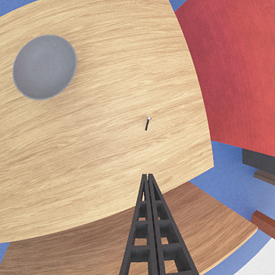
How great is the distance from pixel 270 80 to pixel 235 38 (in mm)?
163

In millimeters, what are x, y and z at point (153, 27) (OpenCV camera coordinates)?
(40, -266, 321)

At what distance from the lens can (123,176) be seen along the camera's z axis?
1.163ft

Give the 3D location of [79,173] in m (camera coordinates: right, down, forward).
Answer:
(-0.125, 0.079, 0.323)

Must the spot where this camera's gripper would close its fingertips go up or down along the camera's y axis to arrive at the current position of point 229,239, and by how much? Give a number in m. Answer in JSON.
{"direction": "down", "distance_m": 0.236}

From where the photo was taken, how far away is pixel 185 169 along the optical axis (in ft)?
1.326

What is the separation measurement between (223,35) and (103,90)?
0.419 meters

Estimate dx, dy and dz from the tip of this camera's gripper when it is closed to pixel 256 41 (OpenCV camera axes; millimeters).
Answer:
(318, -287, 176)

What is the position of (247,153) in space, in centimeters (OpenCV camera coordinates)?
(116.2, 16.5, 141.2)

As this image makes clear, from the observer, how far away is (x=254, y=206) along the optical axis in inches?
72.46

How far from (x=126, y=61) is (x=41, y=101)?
198 millimetres

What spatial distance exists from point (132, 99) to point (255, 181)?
2.230 meters

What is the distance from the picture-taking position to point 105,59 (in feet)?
0.997

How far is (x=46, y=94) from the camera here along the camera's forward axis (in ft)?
0.866

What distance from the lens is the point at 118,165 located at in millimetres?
347

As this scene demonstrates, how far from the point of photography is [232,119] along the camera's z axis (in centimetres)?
50.3

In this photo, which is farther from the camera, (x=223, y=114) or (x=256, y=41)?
(x=223, y=114)

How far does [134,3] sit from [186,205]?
0.635m

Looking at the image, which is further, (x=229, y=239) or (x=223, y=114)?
(x=223, y=114)

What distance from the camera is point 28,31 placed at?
9.39 inches

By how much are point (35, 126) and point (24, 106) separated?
0.165 feet

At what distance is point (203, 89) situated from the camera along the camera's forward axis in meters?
0.593

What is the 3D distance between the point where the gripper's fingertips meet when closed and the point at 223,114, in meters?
0.542
